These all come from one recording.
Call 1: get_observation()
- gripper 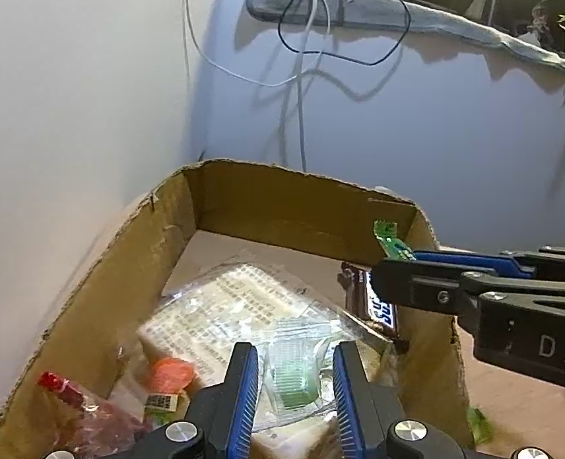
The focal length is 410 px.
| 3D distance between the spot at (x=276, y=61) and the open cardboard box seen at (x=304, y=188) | 434 mm. |
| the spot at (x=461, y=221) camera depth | 770 mm. |
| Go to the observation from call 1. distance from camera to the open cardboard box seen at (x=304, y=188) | 282 mm. |
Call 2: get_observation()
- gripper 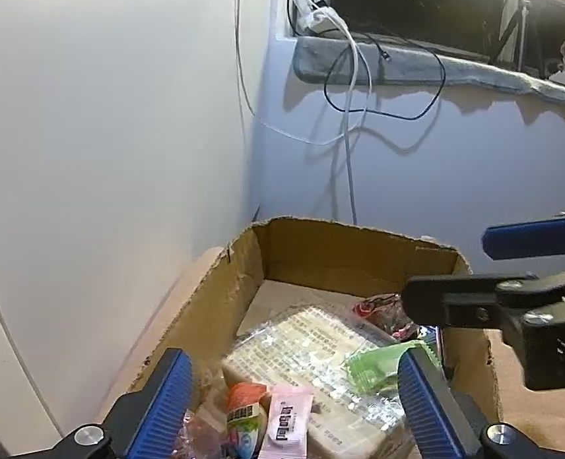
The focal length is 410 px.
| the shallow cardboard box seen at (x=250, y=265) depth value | 316 mm. |
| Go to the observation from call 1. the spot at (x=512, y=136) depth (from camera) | 662 mm. |
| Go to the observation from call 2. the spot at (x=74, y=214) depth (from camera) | 205 mm. |
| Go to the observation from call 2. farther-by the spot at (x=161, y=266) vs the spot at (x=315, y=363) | 126 mm. |
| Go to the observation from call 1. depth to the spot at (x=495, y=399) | 214 mm. |
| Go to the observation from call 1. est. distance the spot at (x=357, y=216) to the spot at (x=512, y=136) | 562 mm. |
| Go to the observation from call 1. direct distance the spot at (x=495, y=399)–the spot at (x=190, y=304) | 194 mm. |
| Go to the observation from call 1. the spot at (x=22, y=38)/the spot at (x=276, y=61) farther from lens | The spot at (x=276, y=61). |
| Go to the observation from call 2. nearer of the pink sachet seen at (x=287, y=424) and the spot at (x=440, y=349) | The pink sachet seen at (x=287, y=424). |
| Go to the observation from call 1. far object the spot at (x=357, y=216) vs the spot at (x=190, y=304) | The spot at (x=357, y=216). |
